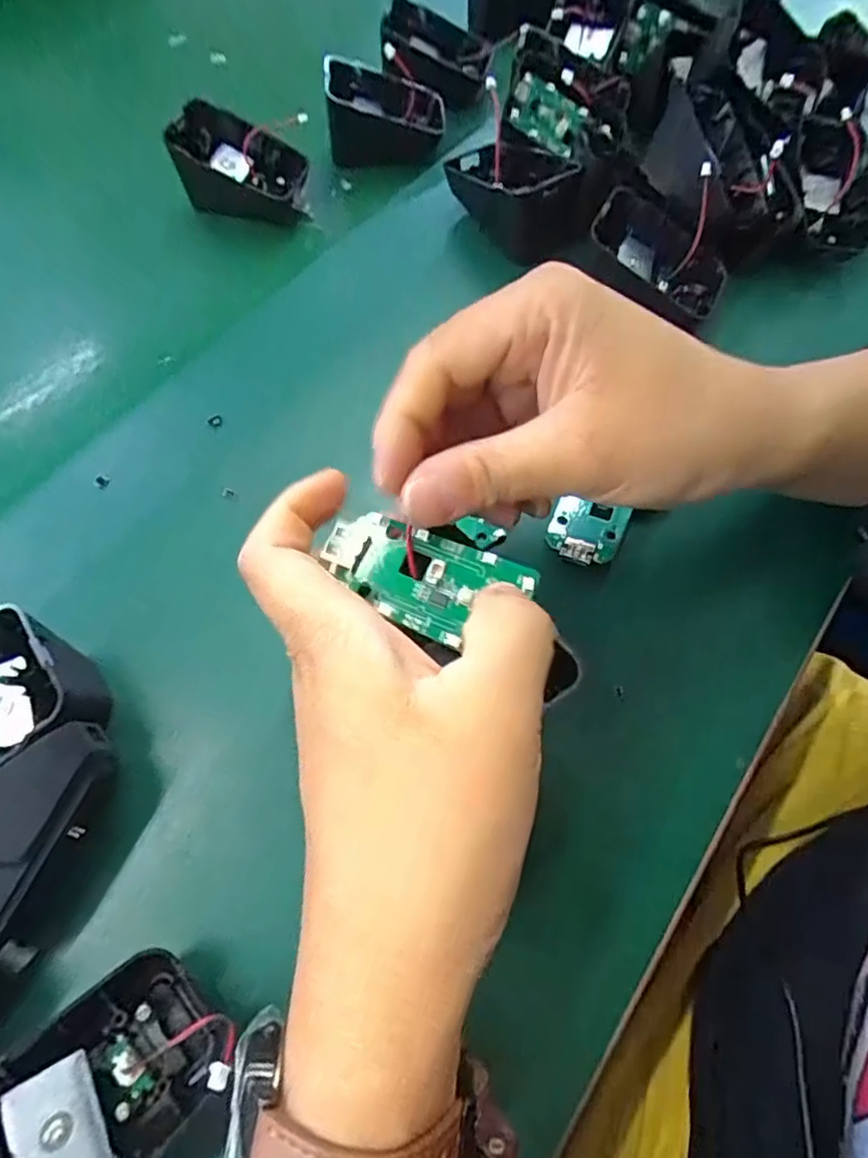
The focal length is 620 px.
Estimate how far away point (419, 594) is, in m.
0.181
